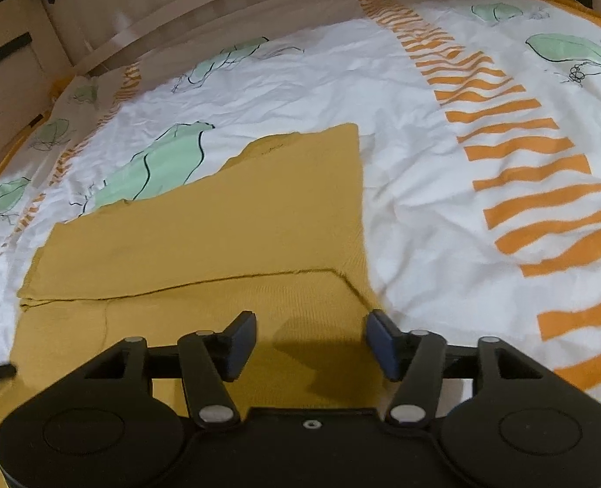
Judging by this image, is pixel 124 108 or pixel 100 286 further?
pixel 124 108

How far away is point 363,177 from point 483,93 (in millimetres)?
162

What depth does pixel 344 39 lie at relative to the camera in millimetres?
482

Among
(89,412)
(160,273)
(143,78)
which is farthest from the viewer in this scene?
(143,78)

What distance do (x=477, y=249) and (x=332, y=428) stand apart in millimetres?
138

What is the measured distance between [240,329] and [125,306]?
0.477ft

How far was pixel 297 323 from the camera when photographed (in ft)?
0.51

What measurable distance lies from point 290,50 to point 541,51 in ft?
1.46

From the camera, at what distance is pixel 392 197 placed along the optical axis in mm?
205

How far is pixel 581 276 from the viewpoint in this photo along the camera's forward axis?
0.12m

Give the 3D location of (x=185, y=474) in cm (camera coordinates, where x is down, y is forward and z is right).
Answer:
(3.7, 4.1, -1.9)

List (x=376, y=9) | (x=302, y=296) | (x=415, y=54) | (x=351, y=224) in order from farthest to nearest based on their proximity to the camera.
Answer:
(x=376, y=9) > (x=415, y=54) > (x=351, y=224) > (x=302, y=296)

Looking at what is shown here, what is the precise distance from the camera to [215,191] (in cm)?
26.9

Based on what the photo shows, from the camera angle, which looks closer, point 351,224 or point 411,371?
point 411,371

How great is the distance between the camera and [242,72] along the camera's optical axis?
51.4 centimetres

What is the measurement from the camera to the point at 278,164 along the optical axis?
0.848 ft

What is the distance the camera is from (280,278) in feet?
0.59

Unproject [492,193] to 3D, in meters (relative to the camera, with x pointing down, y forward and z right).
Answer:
(-0.032, 0.177, 0.120)

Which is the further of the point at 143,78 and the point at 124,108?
the point at 143,78

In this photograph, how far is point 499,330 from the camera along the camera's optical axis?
120mm

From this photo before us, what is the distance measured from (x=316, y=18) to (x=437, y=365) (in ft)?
2.88

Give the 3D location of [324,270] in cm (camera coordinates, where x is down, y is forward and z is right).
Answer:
(1.4, 17.2, 1.3)

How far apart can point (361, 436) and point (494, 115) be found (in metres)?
0.27
